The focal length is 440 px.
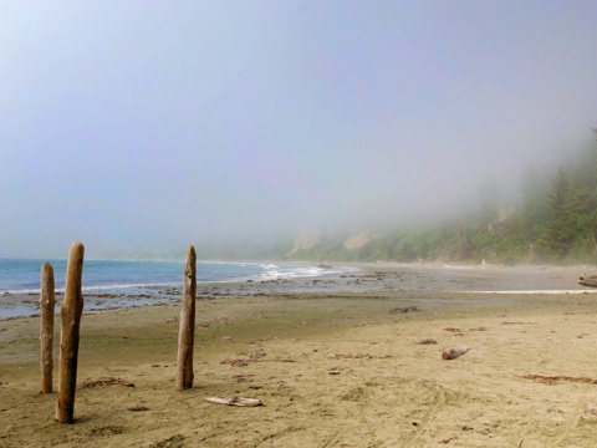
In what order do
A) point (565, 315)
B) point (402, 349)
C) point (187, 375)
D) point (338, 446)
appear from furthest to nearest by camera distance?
point (565, 315) > point (402, 349) > point (187, 375) > point (338, 446)

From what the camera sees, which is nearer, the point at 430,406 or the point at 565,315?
the point at 430,406

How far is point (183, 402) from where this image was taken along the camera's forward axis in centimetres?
862

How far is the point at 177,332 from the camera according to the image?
59.1 feet

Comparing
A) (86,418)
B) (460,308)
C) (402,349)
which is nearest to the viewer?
(86,418)

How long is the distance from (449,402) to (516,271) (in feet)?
259

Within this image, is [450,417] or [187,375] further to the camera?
[187,375]

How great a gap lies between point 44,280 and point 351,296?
27.5m

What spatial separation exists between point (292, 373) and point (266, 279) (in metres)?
51.8

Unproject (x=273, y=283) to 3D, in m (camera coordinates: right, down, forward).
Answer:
(-3.16, 7.25, 53.03)

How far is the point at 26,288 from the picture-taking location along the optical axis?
4381 centimetres

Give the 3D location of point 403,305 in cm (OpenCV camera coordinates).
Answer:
(676, 529, 2854)

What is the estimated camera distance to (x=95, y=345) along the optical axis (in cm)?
1524

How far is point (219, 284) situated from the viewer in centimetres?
5106

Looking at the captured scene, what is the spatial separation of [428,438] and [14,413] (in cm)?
746

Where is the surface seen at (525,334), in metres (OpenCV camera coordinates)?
(8.28, 4.04, 16.37)

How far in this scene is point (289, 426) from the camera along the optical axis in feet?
24.1

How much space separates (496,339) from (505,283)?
38645 millimetres

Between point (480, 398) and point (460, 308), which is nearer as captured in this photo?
point (480, 398)

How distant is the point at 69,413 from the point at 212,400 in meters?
2.58

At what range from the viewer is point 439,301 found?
30.3m

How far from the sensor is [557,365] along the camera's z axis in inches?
458

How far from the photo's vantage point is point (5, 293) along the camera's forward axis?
120 feet
